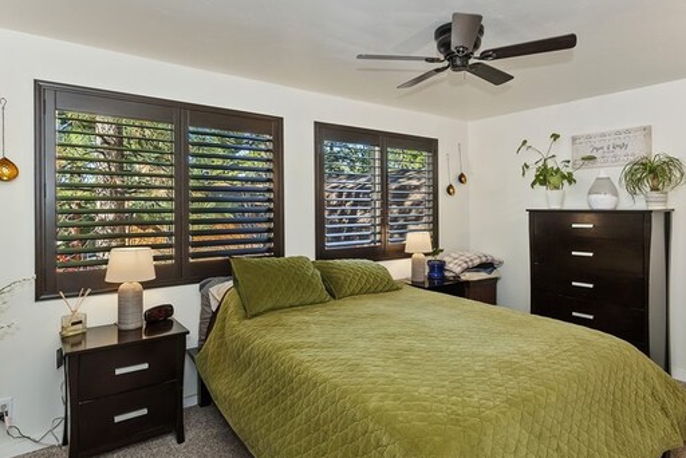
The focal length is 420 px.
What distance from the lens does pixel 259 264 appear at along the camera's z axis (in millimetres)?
2860

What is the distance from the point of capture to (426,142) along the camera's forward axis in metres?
4.42

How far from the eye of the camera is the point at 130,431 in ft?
7.96

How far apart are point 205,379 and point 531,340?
191cm

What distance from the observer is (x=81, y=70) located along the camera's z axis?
2659 millimetres

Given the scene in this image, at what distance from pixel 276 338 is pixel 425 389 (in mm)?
925

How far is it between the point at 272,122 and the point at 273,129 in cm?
5

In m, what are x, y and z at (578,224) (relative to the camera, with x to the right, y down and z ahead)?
(1.98, -0.04, 3.43)

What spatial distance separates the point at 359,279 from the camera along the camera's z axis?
10.5ft

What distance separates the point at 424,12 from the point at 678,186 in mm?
2686

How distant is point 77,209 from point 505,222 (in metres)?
3.86

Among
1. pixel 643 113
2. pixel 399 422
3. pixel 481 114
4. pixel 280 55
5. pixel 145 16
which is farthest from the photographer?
pixel 481 114

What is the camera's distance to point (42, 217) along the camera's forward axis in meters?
2.54

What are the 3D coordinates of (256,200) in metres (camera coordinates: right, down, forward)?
(-0.68, -0.23, 3.34)

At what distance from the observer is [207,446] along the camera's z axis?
8.27 ft

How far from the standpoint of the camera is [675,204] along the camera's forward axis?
10.8 ft

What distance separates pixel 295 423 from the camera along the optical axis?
5.73 feet

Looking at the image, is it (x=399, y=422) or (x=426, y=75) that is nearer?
(x=399, y=422)

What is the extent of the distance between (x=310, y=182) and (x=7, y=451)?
256cm

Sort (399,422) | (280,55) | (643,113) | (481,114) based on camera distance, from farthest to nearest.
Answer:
(481,114) → (643,113) → (280,55) → (399,422)

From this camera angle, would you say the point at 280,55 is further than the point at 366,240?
No

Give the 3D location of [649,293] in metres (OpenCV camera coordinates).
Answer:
(2.29, 0.48, 3.05)

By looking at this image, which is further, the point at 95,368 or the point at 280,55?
the point at 280,55
